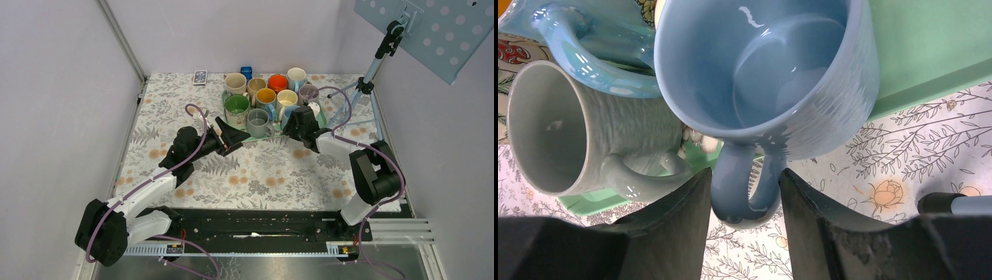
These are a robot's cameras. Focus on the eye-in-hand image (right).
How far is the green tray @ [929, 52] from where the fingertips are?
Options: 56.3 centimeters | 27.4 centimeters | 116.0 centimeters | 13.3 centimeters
13.3 centimeters

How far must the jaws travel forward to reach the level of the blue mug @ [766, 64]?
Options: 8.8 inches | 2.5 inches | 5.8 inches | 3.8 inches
2.5 inches

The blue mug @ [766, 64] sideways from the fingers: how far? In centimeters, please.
1.3 centimeters right

